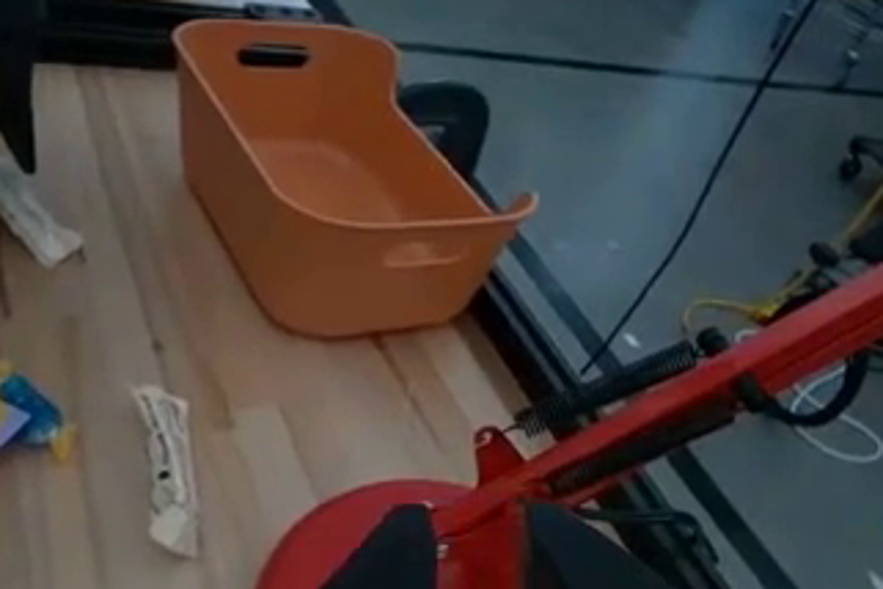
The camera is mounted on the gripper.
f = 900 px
Looking at the orange bin, how wide is it, in millimeters? Answer: 221 millimeters
How far back from the lens is the orange bin, in millimeters? Answer: 395 millimeters
